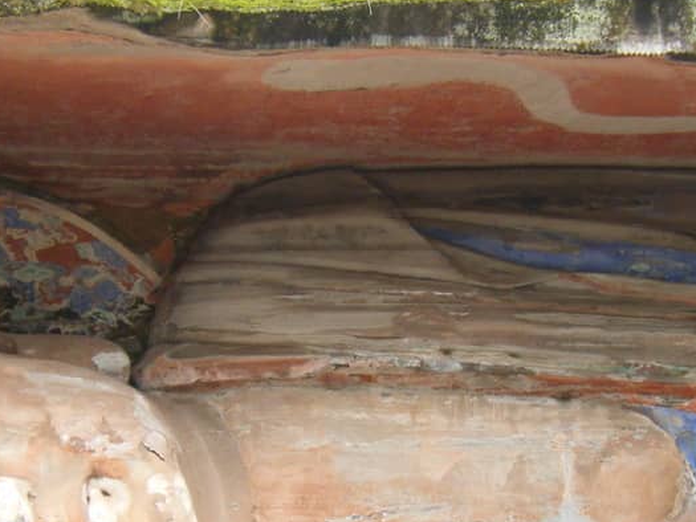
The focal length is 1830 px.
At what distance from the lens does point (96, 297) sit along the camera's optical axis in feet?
30.6

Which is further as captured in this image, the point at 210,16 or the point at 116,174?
the point at 116,174

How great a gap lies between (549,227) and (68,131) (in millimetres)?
2456

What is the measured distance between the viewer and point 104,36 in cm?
764

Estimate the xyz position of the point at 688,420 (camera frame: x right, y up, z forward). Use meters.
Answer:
(1.72, -0.80, 9.20)

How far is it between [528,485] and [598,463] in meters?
0.37

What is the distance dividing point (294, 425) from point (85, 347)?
114cm

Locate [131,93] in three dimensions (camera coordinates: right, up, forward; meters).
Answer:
(-0.97, 0.75, 8.30)

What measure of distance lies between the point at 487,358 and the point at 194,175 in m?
1.72

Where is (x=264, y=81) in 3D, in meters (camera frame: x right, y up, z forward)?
(-0.37, 0.80, 8.27)

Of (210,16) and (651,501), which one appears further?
(651,501)

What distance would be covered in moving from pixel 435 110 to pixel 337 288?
3.68 ft

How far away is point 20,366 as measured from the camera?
8.65 meters

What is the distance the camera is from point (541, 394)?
363 inches

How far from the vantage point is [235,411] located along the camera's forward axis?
29.9 feet

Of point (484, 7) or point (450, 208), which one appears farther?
point (450, 208)

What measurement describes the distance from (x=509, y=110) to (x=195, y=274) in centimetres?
183

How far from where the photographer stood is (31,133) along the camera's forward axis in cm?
862

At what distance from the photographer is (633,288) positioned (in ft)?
30.5

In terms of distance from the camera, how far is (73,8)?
7374mm

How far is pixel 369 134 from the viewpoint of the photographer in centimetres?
888
